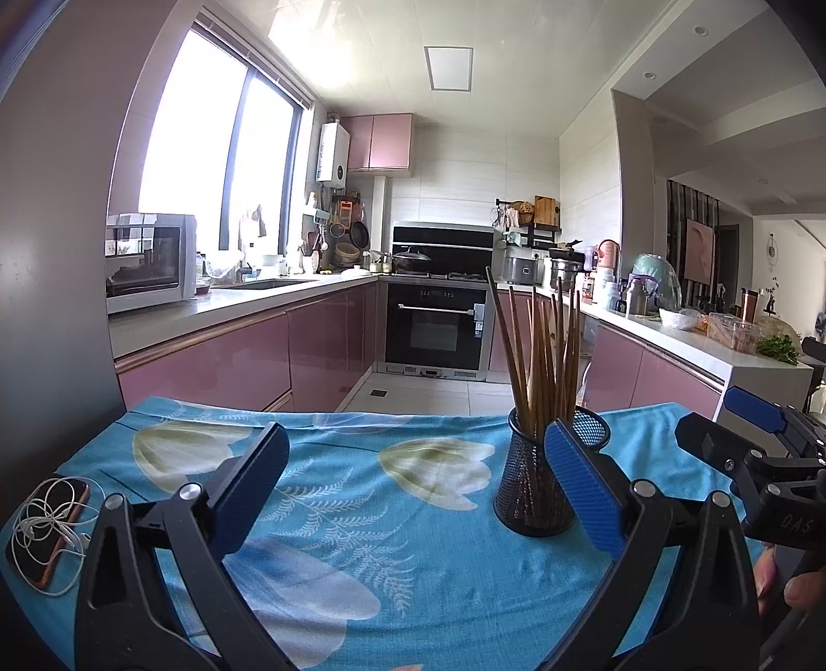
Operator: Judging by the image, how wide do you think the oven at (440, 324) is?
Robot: Something like 82.8 centimeters.
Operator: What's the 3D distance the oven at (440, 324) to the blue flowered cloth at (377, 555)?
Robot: Around 228.8 centimeters.
